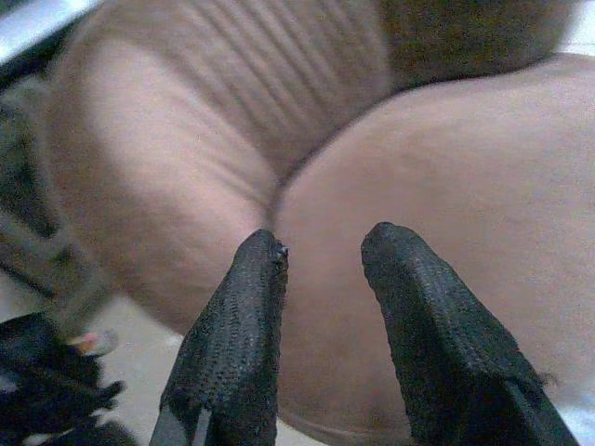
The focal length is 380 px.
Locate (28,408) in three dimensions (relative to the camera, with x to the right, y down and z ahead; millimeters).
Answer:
(-621, 426, 872)

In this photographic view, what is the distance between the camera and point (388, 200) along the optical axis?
1.832 ft

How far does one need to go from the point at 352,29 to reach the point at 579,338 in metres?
0.574

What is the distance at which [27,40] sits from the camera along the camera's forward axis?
0.589 m

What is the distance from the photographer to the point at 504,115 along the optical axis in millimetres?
595

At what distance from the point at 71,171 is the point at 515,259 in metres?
0.511

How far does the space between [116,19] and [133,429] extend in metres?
0.890

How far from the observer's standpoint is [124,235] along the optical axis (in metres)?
0.392

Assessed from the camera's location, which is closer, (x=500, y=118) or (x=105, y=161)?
(x=105, y=161)

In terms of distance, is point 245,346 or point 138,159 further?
point 138,159

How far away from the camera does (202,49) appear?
1.862 ft

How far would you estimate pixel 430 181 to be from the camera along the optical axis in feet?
1.794

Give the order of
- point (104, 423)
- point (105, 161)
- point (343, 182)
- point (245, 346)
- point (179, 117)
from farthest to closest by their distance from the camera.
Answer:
point (104, 423)
point (343, 182)
point (179, 117)
point (105, 161)
point (245, 346)

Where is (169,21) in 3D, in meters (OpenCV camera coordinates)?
(-0.190, -0.292, 0.553)

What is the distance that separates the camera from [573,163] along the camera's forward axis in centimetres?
49.0

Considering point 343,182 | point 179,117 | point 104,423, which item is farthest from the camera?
point 104,423

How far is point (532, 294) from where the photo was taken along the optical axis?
0.412m

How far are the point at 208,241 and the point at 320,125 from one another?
0.365m

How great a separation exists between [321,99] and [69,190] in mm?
435

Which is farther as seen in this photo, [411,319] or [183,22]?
[183,22]

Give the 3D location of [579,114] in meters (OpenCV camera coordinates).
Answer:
(0.403, -0.155, 0.548)

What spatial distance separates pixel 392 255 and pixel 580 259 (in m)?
0.448

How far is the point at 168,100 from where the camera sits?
516mm
